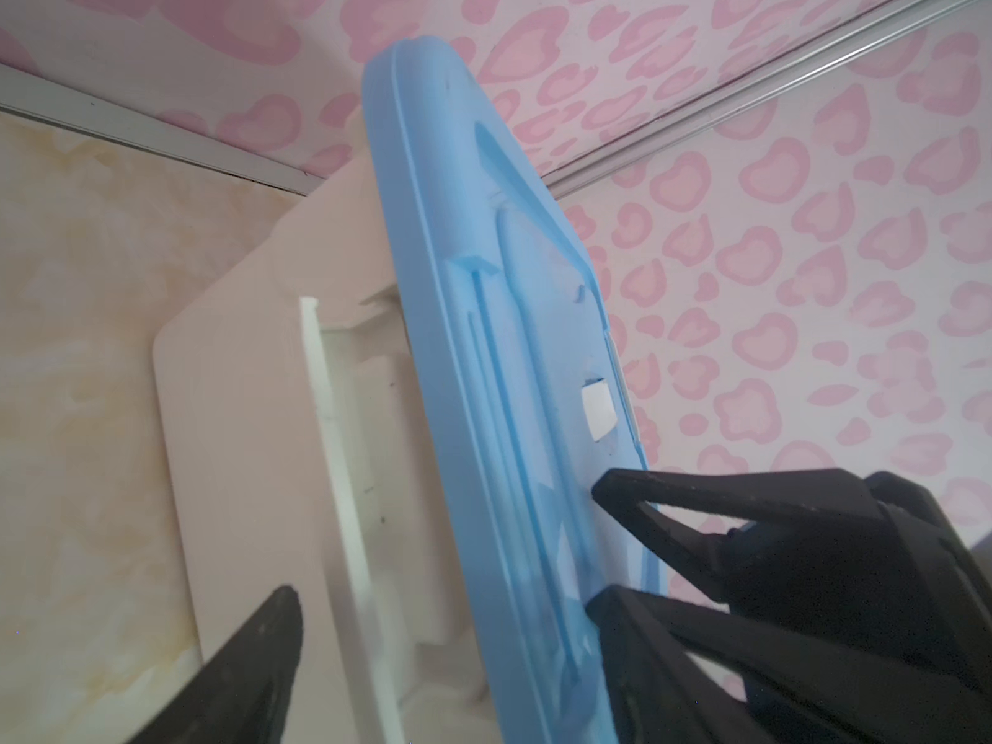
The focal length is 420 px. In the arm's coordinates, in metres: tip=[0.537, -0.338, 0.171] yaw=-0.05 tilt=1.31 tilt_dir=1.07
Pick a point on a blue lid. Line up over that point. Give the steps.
Blue lid: pixel (531, 502)
Spot straight below the gripper: (442, 611)
Error right in the picture ≈ 0.008 m
Error up in the picture ≈ 0.022 m
Picture right, in the arm's axes = (cos(yaw), sin(yaw)) = (cos(-0.05), sin(-0.05)) = (0.999, -0.050)
Picture up, in the arm's axes = (-sin(yaw), cos(yaw)) = (0.050, 0.999)
Move = error right * picture right + error up * picture up = 0.008 * (0.999, -0.050) + 0.022 * (0.050, 0.999) = (0.009, 0.022) m
New position = tip + move = (0.537, -0.338) + (0.009, 0.022) = (0.546, -0.316) m
Distance to move = sqrt(0.009^2 + 0.022^2) = 0.024 m
Lined up already (within 0.02 m)? 0.024 >= 0.02, so no
